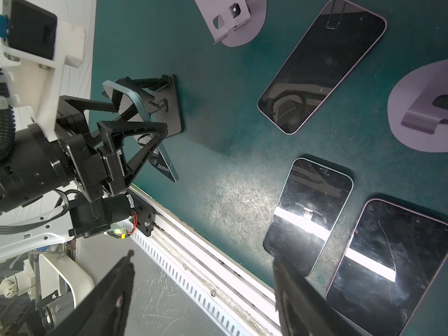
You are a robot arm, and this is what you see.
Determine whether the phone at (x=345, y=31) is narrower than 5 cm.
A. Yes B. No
B
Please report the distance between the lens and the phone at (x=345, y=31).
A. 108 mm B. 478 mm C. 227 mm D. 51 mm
C
